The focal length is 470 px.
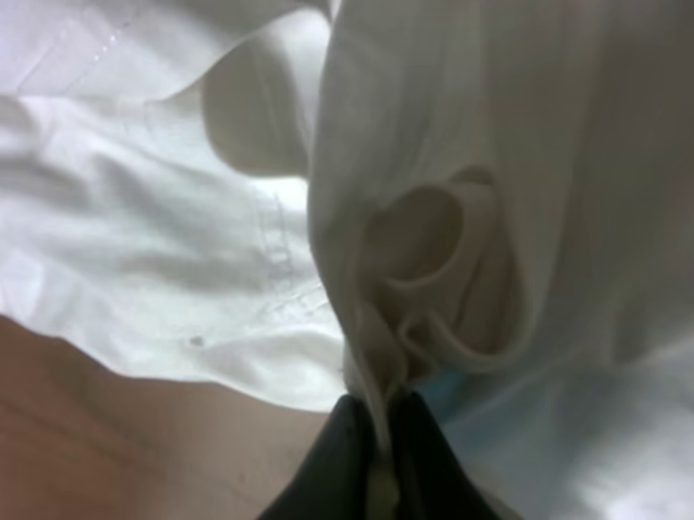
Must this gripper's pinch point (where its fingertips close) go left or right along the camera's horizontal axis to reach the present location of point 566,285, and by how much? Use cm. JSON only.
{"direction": "right", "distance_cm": 5.8}

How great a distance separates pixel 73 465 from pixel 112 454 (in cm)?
2.3

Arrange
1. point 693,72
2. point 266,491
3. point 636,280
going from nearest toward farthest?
point 693,72 < point 636,280 < point 266,491

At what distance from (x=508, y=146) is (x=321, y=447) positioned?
0.09 metres

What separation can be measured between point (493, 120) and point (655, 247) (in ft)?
0.20

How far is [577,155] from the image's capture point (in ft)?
0.40

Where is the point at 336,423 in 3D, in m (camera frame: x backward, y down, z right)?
(-0.078, 0.027, -0.002)

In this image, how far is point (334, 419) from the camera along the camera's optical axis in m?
0.08

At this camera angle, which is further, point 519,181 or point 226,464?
point 226,464

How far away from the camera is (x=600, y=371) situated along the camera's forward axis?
14.3 cm

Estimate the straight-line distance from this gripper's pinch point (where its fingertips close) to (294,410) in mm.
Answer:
94

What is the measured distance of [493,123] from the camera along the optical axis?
0.12 m

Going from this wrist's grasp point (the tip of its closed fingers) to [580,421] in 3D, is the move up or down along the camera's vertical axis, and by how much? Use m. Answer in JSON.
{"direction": "down", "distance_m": 0.019}

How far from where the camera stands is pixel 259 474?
0.20 meters

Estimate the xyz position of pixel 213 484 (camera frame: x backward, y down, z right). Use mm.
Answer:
(-206, 97, -57)

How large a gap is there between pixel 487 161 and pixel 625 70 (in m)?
0.04

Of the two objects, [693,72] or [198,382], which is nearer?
[693,72]

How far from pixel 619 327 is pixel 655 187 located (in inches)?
1.70

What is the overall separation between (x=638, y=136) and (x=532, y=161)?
1.12 inches

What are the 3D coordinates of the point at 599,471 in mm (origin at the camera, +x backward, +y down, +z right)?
(-161, 76, 91)

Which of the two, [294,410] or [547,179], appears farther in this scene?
[294,410]

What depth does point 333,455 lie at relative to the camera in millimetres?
68

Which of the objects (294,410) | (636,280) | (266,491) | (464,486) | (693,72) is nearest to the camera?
(464,486)

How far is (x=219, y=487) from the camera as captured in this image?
8.11 inches

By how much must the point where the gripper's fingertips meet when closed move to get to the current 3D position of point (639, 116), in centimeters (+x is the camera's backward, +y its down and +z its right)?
(-2.2, -7.2, 7.0)

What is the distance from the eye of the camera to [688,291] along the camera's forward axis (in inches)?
5.17

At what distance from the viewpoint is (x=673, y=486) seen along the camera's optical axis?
0.16m
